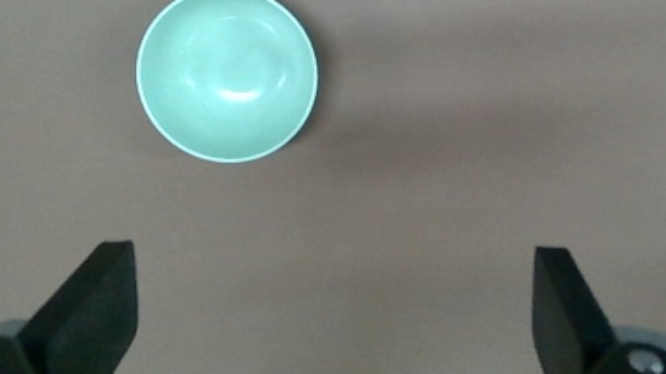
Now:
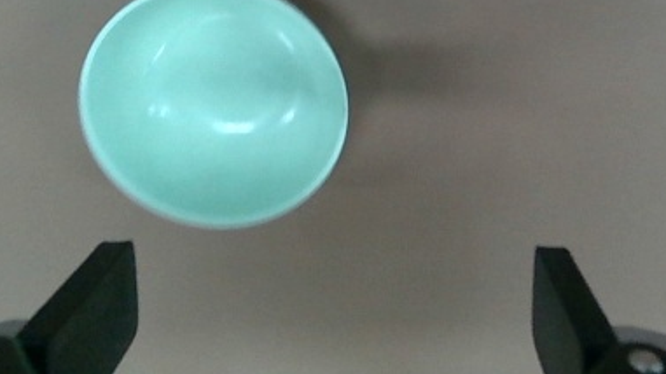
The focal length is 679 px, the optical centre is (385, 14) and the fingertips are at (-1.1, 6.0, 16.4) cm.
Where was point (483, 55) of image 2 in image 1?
[415, 42]
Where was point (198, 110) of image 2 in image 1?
[215, 86]
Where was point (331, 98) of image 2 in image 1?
[306, 71]
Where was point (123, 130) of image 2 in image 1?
[164, 98]
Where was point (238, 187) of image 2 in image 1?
[244, 136]
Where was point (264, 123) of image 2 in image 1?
[261, 92]
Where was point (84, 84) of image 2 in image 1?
[139, 63]
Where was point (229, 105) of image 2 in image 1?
[236, 81]
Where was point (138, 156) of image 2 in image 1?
[174, 114]
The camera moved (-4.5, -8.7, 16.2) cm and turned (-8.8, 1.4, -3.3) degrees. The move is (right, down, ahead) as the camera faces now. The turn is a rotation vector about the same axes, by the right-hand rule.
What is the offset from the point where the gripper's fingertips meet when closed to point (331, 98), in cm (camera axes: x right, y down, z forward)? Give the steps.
In image 1: (306, 71)
Lens distortion: small
Without the rotation = (306, 71) rotated by (8.8, -1.4, 3.3) degrees = (289, -39)
Disparity in y = -39 − 98 = -137 px
Pixels from centre = -39 − 14 = -53 px
Depth = (focal length × move down − pixels from centre × move ahead) ÷ disparity = (679 × (-8.7) − (-53) × 16.2) ÷ (-137) = (-5907.3 − (-858.6)) ÷ (-137) = -5048.7 ÷ (-137) = 36.9 cm
Right of the camera = (x − centre x) × depth ÷ focal length = (331 − 385) × 36.9 ÷ 679 = -2.9 cm
Down from the camera = (y − centre y) × depth ÷ focal length = (98 − 14) × 36.9 ÷ 679 = 4.6 cm
From the fingertips = (right, down, depth) − fingertips = (-2.9, 4.6, 36.9) − (-1.1, 6.0, 16.4) = (-1.8, -1.4, 20.5) cm
Would the fingertips close on that exact spot? no
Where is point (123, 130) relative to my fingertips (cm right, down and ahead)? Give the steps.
In image 1: (164, 98)
Lens distortion: small
Without the rotation = (164, 98) rotated by (8.8, -1.4, 3.3) degrees = (145, -20)
Disparity in y = -20 − 130 = -150 px
Pixels from centre = -20 − 14 = -34 px
Depth = (focal length × move down − pixels from centre × move ahead) ÷ disparity = (679 × (-8.7) − (-34) × 16.2) ÷ (-150) = (-5907.3 − (-550.8)) ÷ (-150) = -5356.5 ÷ (-150) = 35.7 cm
Right of the camera = (x − centre x) × depth ÷ focal length = (123 − 385) × 35.7 ÷ 679 = -13.8 cm
Down from the camera = (y − centre y) × depth ÷ focal length = (130 − 14) × 35.7 ÷ 679 = 6.1 cm
From the fingertips = (right, down, depth) − fingertips = (-13.8, 6.1, 35.7) − (-1.1, 6.0, 16.4) = (-12.7, 0.1, 19.3) cm
Would the fingertips close on that exact spot? no
